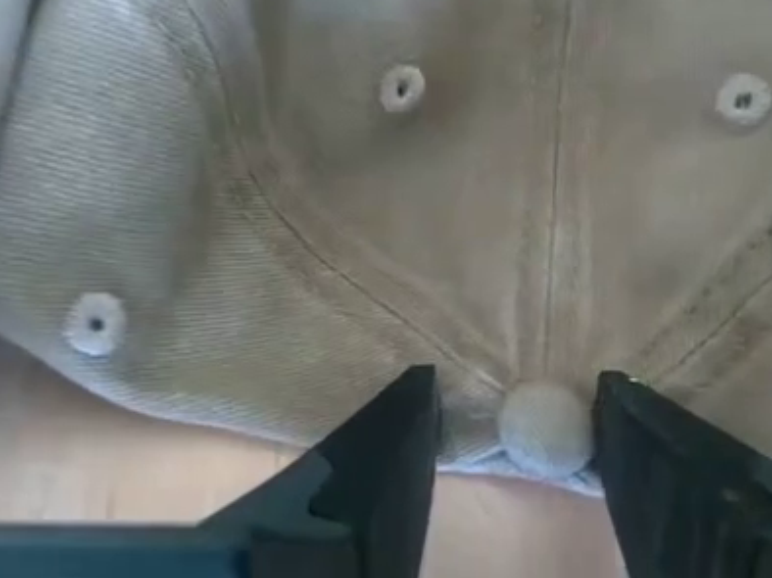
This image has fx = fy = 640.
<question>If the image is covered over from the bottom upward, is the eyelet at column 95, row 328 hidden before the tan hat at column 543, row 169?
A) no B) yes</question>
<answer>B</answer>
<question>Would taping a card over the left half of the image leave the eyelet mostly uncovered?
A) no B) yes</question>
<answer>A</answer>
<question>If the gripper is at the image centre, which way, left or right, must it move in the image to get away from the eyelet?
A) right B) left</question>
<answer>A</answer>
